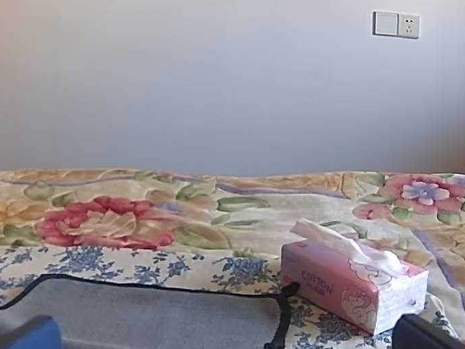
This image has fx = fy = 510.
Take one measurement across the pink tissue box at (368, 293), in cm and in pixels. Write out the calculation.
Physical span ≈ 16.7 cm
Opposite edges: (281, 273), (423, 306)
Apparent span = √((423 - 281)² + (306 - 273)²) = 146 px
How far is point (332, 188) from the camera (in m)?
1.015
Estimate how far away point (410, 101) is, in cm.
168.6
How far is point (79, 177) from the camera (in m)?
1.076
